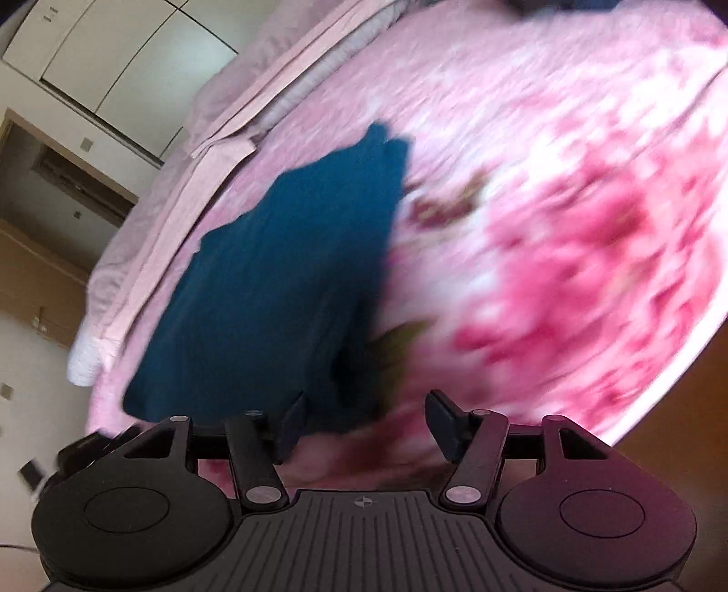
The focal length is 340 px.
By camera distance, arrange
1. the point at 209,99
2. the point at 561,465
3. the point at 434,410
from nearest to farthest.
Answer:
the point at 561,465, the point at 434,410, the point at 209,99

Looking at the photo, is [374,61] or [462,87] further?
[374,61]

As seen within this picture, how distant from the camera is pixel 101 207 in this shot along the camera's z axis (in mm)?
2281

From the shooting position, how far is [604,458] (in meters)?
0.063

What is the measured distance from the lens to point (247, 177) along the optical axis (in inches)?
27.76

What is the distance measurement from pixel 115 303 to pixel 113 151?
1614mm

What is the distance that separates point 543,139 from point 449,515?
0.959 feet

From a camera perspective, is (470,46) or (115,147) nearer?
(470,46)

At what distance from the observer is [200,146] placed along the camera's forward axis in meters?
0.700

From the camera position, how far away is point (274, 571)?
4.0 centimetres

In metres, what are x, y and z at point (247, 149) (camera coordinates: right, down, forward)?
(-0.278, -0.399, 0.703)

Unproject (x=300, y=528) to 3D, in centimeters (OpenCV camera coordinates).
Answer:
(-1.1, 3.6, 5.0)

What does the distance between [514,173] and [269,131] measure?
76.5 cm

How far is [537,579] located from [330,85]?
887mm

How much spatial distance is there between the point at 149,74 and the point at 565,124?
232.8 cm

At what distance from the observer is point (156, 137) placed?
1.700 metres

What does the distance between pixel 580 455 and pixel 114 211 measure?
344.2cm

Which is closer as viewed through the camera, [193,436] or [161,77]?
[193,436]

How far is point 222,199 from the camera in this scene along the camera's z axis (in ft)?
2.489

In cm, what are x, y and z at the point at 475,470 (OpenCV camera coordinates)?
(2.4, 3.3, 6.7)

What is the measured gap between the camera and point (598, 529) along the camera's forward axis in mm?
42

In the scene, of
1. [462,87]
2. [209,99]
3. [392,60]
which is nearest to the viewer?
[462,87]

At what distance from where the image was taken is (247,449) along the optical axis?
0.076 metres
